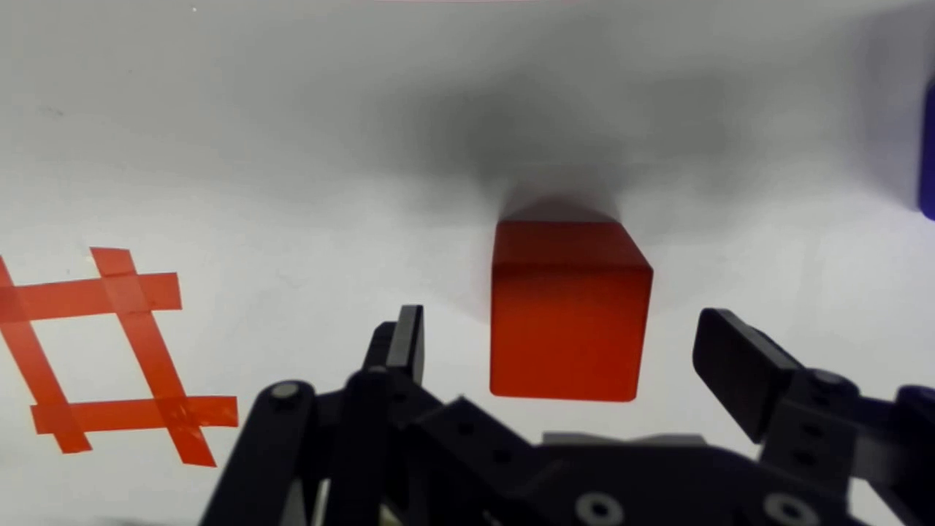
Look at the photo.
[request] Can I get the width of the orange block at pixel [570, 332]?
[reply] about 4.9 cm
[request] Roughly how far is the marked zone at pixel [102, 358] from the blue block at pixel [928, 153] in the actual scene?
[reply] about 35.8 cm
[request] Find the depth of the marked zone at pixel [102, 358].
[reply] about 24.6 cm
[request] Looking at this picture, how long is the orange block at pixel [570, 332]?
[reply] about 7.6 cm
